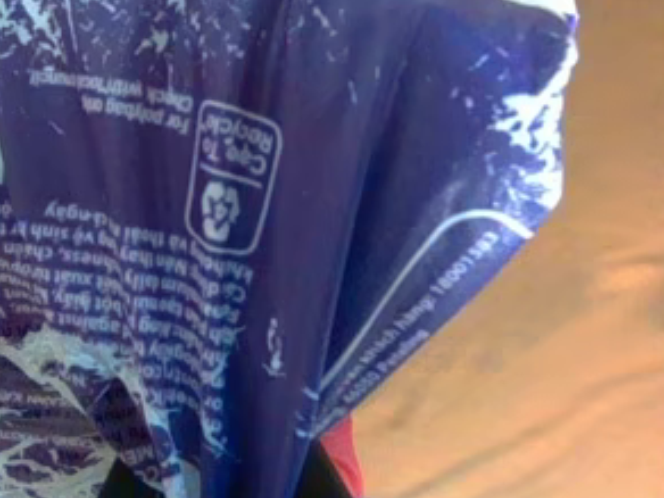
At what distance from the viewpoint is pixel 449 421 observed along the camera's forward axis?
399mm

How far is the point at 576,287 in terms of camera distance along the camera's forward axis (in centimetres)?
47.0

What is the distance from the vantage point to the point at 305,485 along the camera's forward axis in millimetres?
73

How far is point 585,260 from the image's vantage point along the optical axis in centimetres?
47.5

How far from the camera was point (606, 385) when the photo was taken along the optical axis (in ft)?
1.651

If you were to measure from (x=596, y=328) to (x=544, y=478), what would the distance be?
0.097 meters

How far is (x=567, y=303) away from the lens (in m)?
0.466

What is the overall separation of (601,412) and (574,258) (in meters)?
0.106

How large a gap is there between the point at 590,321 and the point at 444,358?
13.4 centimetres

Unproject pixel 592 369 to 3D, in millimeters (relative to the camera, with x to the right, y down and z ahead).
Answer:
(155, 72, 490)

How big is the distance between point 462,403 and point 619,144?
0.659 feet

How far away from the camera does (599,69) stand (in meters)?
0.468

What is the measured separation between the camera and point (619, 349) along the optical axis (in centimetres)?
51.0

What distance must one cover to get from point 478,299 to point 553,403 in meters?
0.099

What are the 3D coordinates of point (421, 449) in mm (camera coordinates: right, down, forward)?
(42, 99, 387)

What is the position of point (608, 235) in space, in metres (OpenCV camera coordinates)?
(0.166, -0.010, 0.489)

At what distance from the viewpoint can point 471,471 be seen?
0.417m
